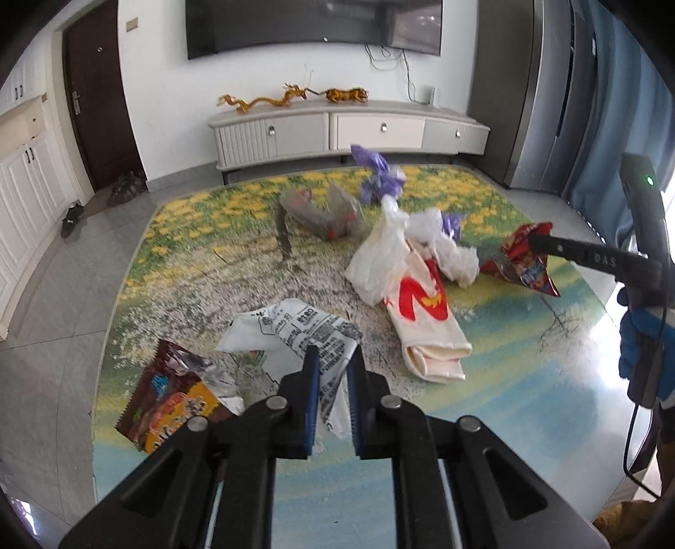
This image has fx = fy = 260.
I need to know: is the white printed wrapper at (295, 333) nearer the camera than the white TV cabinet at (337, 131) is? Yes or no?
yes
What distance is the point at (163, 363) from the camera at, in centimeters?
Depth: 16.2 centimeters.
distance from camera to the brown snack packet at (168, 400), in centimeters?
It's roughly 12.3 centimeters from the lens.
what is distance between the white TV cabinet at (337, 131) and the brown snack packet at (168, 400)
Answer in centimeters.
roughly 145.3 centimeters
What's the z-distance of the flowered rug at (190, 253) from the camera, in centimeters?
Looks like 26.9 centimeters.
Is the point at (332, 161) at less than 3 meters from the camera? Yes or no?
yes
